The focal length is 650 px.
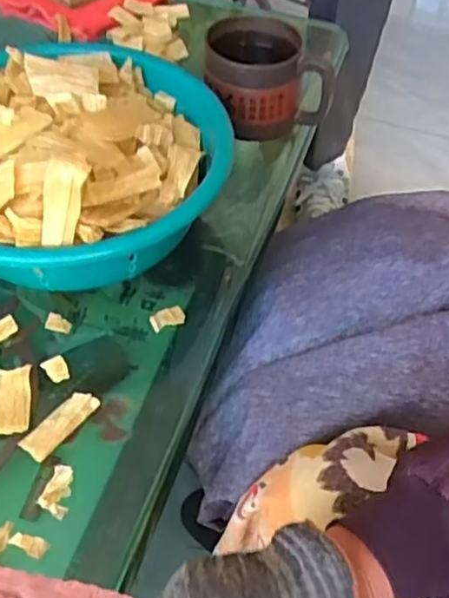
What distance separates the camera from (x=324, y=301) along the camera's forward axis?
1.900ft

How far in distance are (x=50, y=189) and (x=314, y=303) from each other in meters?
0.24

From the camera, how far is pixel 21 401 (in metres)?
0.48

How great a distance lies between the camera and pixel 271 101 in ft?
2.20

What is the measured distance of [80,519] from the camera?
782mm

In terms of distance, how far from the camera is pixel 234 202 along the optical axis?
108.5 cm

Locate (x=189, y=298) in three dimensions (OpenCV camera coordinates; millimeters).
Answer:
(-48, 5, 976)

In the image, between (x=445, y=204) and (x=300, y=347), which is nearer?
(x=300, y=347)

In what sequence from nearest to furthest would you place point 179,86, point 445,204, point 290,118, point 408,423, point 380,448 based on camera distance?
point 380,448 < point 408,423 < point 179,86 < point 290,118 < point 445,204

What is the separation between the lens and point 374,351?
524mm

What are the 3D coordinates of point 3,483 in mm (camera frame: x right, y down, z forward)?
(-252, 215, 742)

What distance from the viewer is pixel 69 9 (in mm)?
849

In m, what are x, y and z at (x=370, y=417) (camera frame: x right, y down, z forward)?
(0.118, 0.096, 0.504)

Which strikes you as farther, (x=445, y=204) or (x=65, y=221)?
(x=445, y=204)

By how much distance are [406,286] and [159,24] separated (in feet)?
1.50

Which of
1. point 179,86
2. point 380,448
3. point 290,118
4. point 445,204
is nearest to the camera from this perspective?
point 380,448

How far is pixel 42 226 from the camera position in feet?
1.55

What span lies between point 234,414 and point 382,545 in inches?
10.82

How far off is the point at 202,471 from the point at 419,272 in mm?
270

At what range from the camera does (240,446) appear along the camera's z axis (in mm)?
504

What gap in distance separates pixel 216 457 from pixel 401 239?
0.891 feet

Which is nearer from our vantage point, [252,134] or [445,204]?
[252,134]

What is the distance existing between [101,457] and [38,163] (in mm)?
424
